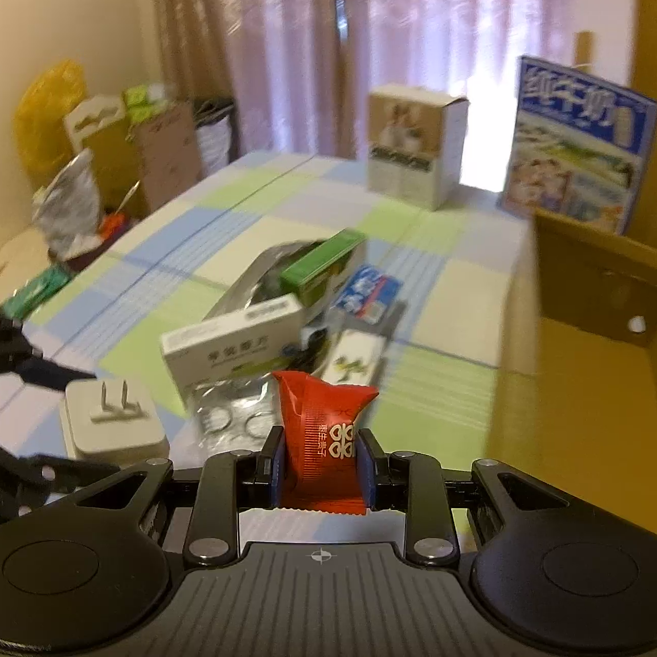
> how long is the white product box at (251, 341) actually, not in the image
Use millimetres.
121 mm
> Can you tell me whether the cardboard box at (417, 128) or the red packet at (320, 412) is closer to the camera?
The red packet
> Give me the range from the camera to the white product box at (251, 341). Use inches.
12.6 in
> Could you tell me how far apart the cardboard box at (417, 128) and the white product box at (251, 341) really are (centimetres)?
41.9 cm
